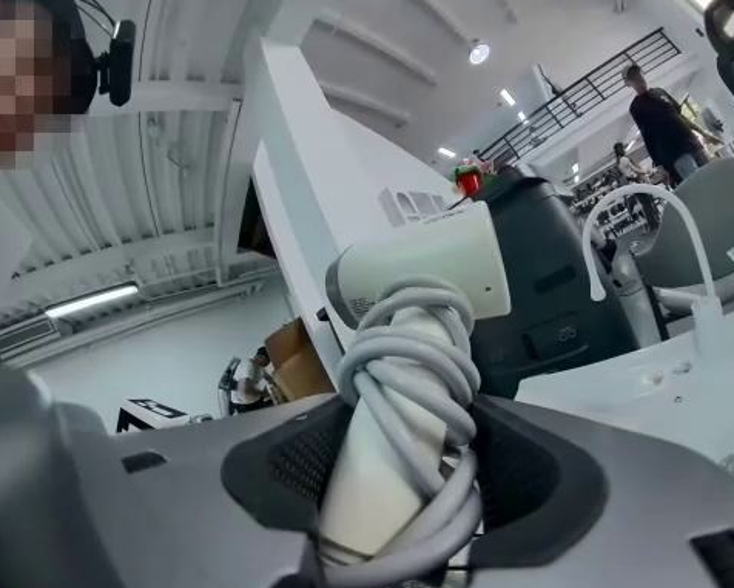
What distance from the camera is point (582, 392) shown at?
344 mm

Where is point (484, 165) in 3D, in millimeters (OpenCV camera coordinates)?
(339, -385, 576)

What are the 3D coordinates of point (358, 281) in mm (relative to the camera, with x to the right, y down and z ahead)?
(-5, -7, 133)

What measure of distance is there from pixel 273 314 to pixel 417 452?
444.5cm

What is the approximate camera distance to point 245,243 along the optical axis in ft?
9.723

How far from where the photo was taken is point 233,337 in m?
3.723

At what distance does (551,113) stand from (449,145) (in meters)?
2.666

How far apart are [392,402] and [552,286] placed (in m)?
0.645

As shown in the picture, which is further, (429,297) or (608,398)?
(608,398)

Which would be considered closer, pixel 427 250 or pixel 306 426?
pixel 306 426

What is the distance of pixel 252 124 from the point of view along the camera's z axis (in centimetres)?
140.3

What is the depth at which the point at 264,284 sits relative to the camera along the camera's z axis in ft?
13.901

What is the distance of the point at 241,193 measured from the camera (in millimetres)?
2027

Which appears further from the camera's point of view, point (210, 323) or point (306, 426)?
point (210, 323)

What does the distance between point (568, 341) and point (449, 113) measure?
6217 millimetres

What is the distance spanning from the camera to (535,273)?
0.530m

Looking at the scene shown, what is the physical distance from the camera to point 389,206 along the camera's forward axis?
82.06 inches

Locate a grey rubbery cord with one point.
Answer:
(410, 352)
